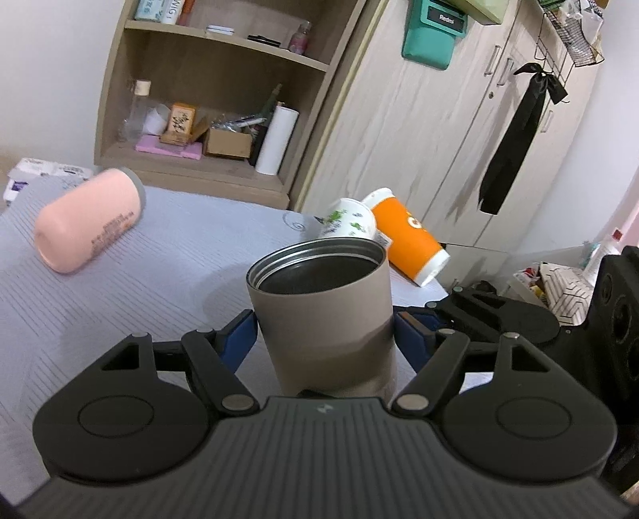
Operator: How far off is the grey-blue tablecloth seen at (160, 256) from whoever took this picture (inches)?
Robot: 10.0
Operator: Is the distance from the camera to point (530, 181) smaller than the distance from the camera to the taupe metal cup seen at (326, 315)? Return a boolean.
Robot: false
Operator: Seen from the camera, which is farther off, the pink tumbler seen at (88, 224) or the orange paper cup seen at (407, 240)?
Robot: orange paper cup
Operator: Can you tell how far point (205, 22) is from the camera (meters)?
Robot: 0.616
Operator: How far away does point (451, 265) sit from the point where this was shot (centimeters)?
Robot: 110.0
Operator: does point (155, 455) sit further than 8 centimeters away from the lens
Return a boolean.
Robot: false
